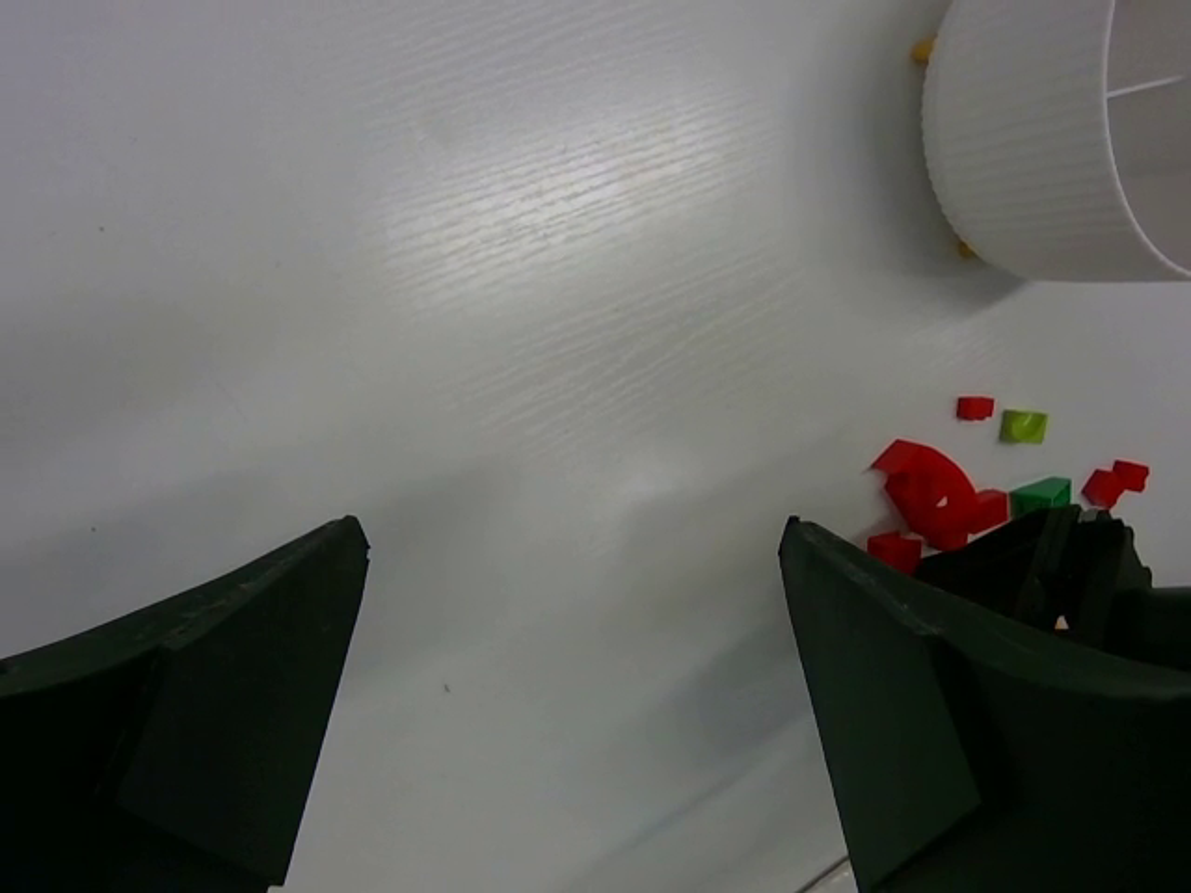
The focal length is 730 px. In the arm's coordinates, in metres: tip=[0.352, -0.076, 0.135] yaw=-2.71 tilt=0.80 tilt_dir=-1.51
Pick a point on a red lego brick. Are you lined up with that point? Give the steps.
Red lego brick: at (1130, 473)
Spot straight below the gripper: (463, 453)
Offset right in the image ≈ 0.371 m
Offset up in the image ≈ -0.036 m
Image right, in the arm's axes = (cos(yaw), sin(yaw)) = (cos(-2.71), sin(-2.71)) = (-0.908, -0.418)
Image up, in the arm's axes = (-sin(yaw), cos(yaw)) = (0.418, -0.908)
Move = offset right * image right + offset up * image up = 0.371 * (-0.908, -0.418) + (-0.036) * (0.418, -0.908) = (-0.352, -0.122) m
Goal = tip + move = (0.352, -0.076) + (-0.352, -0.122) = (0.000, -0.198) m
Distance to move = sqrt((-0.352)^2 + (-0.122)^2) = 0.373 m
Lined up (within 0.02 m)? 0.373 >= 0.02, so no
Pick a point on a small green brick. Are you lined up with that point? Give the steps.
Small green brick: at (1052, 492)
Spot straight below the gripper: (463, 453)
Offset right in the image ≈ 0.303 m
Offset up in the image ≈ -0.039 m
Image right, in the arm's axes = (cos(yaw), sin(yaw)) = (cos(-2.71), sin(-2.71)) = (-0.908, -0.418)
Image up, in the arm's axes = (-sin(yaw), cos(yaw)) = (0.418, -0.908)
Move = offset right * image right + offset up * image up = 0.303 * (-0.908, -0.418) + (-0.039) * (0.418, -0.908) = (-0.291, -0.091) m
Goal = tip + move = (0.352, -0.076) + (-0.291, -0.091) = (0.061, -0.167) m
Distance to move = sqrt((-0.291)^2 + (-0.091)^2) = 0.305 m
Lined up (within 0.02 m)? 0.305 >= 0.02, so no
